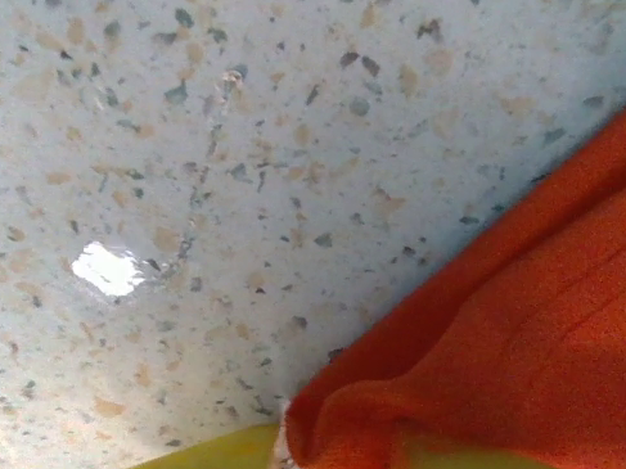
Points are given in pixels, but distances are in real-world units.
| the spot at pixel column 58, row 148 / the spot at pixel column 262, row 291 distance | 4 cm |
| the spot at pixel column 581, row 255 / the spot at pixel column 372, row 366 distance | 4 cm |
| the spot at pixel column 323, row 80 / the spot at pixel column 133, row 118 distance | 3 cm |
